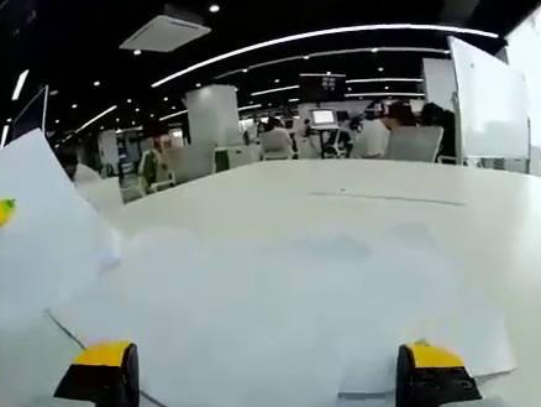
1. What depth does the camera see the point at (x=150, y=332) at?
About 0.149 meters
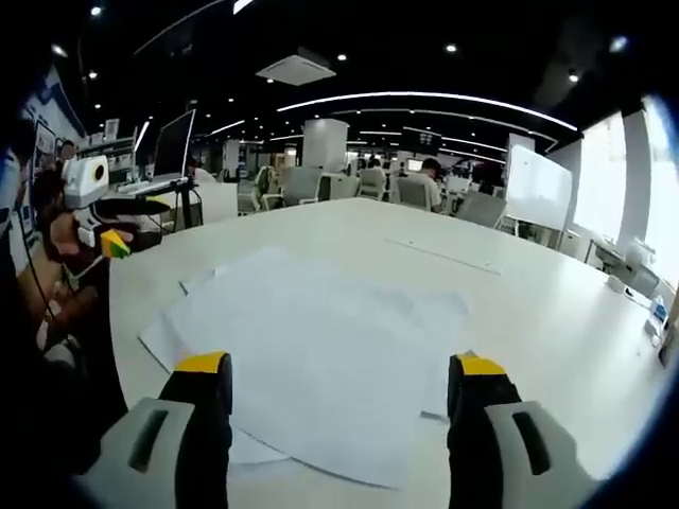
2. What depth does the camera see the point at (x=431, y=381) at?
About 0.170 meters
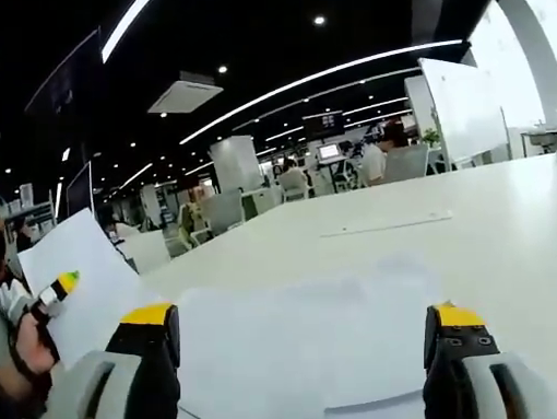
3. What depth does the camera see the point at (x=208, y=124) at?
About 4.760 meters
